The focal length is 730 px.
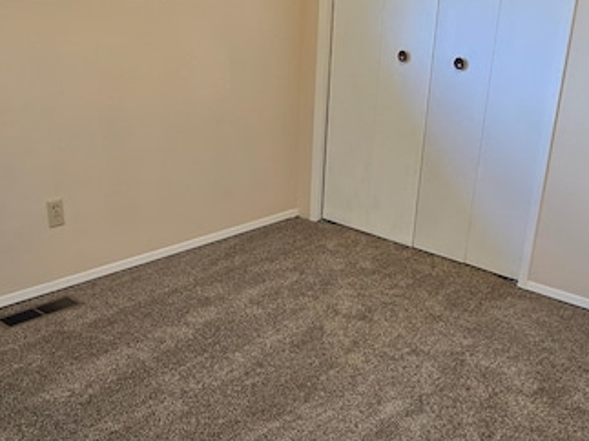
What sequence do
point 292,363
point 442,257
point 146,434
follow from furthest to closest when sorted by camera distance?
point 442,257, point 292,363, point 146,434

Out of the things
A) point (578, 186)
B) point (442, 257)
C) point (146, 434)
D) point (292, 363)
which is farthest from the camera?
point (442, 257)

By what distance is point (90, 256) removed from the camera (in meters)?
3.16

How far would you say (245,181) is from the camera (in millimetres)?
3745

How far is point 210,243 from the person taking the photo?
3628 millimetres

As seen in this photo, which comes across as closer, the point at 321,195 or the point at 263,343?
the point at 263,343

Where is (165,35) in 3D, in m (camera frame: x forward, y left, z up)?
(3.18, 0.54, 0.77)

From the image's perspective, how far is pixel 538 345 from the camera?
2.71 meters

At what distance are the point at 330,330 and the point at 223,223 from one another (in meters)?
1.14

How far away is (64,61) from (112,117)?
11.9 inches

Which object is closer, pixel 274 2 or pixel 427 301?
pixel 427 301

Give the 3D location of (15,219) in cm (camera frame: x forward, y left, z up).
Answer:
(286, 108, 0)

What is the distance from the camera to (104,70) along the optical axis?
9.83ft

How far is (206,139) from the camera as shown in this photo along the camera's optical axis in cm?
349

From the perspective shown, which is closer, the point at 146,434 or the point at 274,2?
the point at 146,434

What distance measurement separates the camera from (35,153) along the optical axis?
9.40 feet

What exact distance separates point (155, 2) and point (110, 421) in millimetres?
1766

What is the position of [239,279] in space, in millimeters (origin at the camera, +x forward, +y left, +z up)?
(3202, 239, -264)

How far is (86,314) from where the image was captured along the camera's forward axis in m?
2.83

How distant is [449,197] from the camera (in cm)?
345

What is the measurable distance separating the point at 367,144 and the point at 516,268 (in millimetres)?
984

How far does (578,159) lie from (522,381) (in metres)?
1.02

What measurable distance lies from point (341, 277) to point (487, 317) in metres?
0.68
